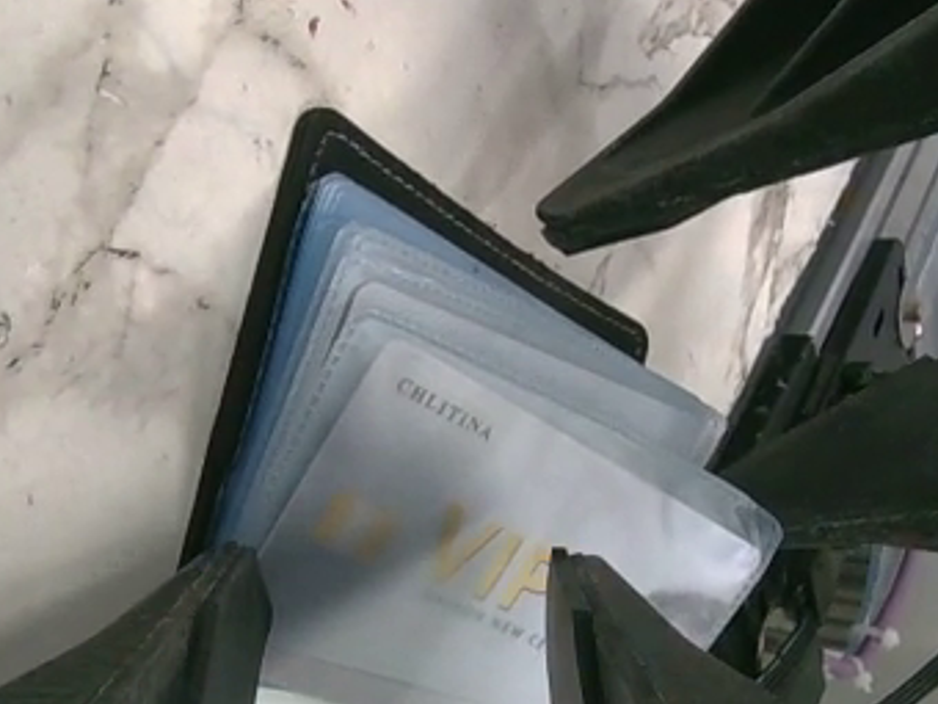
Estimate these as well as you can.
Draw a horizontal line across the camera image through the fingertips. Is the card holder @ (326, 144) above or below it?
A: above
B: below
A
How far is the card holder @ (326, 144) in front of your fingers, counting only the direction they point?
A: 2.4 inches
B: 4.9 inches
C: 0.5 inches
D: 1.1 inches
A
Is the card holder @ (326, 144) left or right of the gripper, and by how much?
Left by 0.5 inches.
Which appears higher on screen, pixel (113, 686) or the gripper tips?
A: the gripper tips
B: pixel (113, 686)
A
